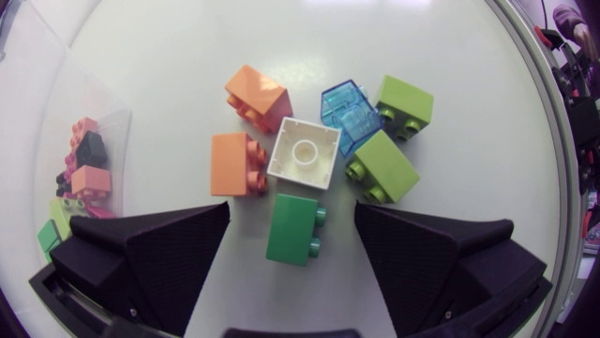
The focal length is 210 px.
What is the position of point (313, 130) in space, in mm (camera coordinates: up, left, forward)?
(12, -12, 109)

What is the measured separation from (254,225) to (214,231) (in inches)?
1.62

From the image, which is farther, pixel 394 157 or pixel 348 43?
pixel 348 43

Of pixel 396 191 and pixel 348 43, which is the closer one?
pixel 396 191

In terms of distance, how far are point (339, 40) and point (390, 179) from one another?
11.6 centimetres

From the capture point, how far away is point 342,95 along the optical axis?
0.10 m

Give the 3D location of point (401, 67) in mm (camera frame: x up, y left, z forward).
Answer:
(66, -84, 137)

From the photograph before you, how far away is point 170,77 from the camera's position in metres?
0.16

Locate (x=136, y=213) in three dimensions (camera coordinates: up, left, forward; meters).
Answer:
(-0.049, 0.125, 0.134)

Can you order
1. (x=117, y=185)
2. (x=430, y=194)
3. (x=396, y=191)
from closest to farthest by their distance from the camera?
(x=396, y=191)
(x=430, y=194)
(x=117, y=185)

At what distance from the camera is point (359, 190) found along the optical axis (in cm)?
12.1

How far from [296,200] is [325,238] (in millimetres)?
41

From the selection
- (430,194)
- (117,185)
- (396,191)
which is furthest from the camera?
(117,185)

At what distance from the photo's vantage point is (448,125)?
4.85 inches

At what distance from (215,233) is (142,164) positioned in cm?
10.7

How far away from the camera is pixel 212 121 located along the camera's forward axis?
0.14 meters

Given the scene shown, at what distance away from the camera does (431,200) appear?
0.373 ft

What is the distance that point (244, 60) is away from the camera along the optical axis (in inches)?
6.00

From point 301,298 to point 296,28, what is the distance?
198 millimetres

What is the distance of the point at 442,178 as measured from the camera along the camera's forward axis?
0.12m

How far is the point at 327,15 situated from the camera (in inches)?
6.13

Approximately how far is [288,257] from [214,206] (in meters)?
0.04
